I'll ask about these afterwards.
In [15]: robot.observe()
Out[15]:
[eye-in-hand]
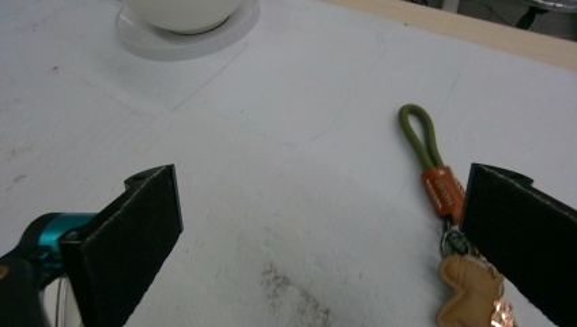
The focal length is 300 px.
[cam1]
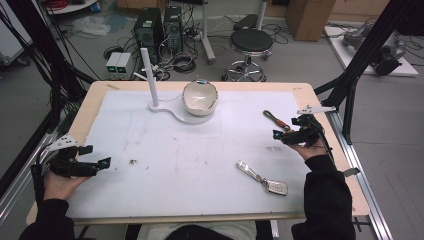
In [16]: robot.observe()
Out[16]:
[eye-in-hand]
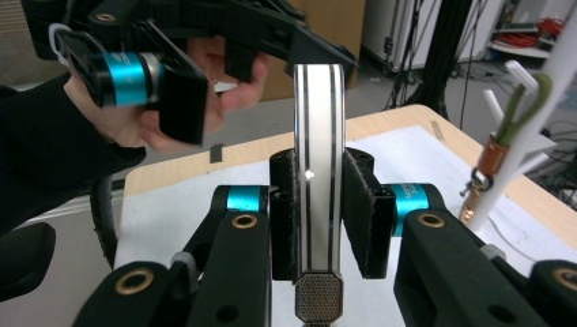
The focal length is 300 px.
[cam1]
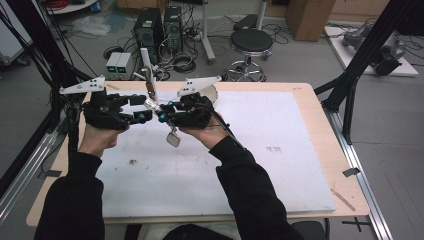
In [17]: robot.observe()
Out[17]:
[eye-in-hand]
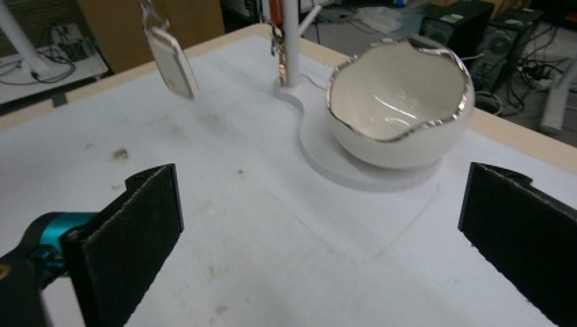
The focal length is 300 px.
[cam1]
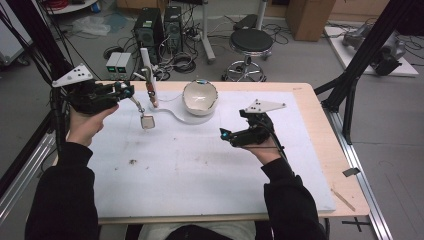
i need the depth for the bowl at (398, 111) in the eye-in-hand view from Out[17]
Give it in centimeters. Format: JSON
{"answer_cm": 33.6}
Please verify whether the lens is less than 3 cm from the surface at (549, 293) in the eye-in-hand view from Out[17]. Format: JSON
{"answer": false}
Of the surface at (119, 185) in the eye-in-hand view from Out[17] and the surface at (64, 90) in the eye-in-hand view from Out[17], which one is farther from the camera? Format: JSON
{"answer": "surface at (64, 90) in the eye-in-hand view from Out[17]"}
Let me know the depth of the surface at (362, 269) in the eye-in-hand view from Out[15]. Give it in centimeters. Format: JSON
{"answer_cm": 17.9}
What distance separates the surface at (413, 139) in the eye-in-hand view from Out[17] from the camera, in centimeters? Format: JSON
{"answer_cm": 24.1}
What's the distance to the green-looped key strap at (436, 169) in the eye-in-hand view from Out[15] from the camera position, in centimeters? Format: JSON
{"answer_cm": 19.8}
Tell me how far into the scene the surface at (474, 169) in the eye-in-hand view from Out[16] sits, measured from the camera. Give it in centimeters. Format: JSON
{"answer_cm": 30.4}
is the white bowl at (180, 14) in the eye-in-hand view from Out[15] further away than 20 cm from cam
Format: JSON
{"answer": true}
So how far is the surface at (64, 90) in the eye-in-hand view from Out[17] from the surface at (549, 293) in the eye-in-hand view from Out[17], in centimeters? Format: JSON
{"answer_cm": 212.8}
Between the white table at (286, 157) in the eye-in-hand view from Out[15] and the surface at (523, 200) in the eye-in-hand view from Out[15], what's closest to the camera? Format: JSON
{"answer": "surface at (523, 200) in the eye-in-hand view from Out[15]"}
